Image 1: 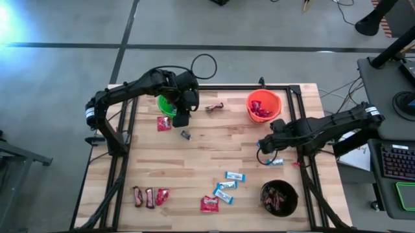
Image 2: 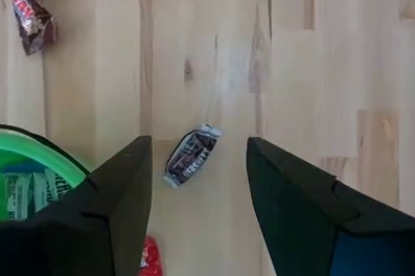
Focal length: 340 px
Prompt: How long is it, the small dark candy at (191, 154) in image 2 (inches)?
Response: 2.7 inches, roughly.

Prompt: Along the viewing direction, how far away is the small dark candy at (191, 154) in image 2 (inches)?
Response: 12.7 inches or so.

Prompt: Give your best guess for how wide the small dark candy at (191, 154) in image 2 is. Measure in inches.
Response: Roughly 1.2 inches.

